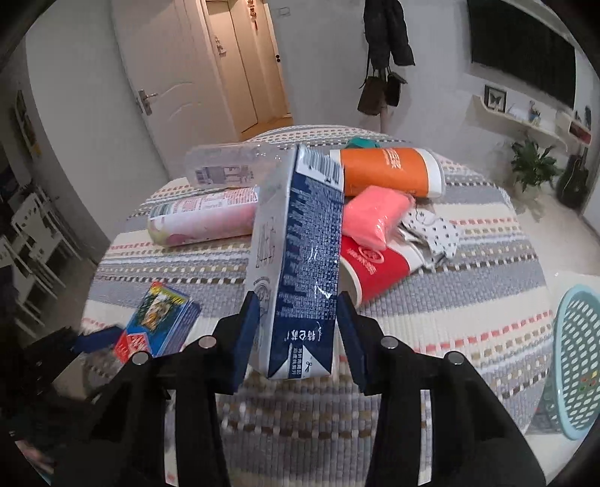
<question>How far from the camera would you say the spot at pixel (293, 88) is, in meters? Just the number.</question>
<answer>1.453</answer>
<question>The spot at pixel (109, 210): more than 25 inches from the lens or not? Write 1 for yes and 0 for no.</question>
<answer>1</answer>
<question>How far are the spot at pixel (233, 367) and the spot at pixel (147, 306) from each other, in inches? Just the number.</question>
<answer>6.0</answer>
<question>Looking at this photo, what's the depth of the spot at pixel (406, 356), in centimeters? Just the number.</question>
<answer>6.6</answer>
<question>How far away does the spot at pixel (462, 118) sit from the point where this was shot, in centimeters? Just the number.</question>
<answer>116.4</answer>
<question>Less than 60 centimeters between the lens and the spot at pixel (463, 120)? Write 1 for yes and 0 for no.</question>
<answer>0</answer>
